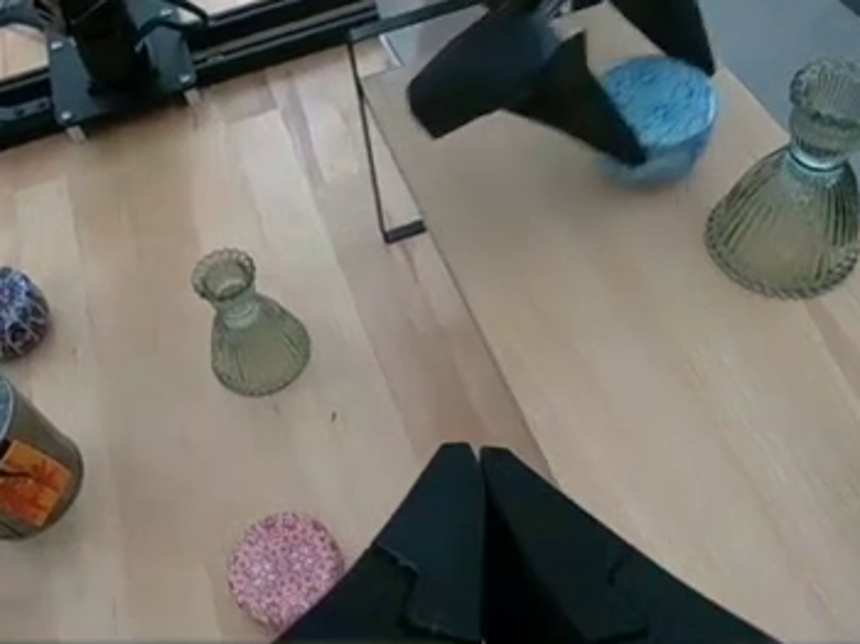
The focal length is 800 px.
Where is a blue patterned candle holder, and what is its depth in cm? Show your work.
Position in the image: (659, 89)
Edge pixels: (659, 57), (659, 183)
Span in pixels = 183 - 57 = 126 px
Actual span ≈ 6.1 cm
Distance = focal length × actual span / span in pixels = 800 × 6.1 / 126 = 38.7 cm
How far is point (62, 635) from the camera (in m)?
0.464
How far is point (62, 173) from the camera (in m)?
0.679
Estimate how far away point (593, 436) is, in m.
0.339
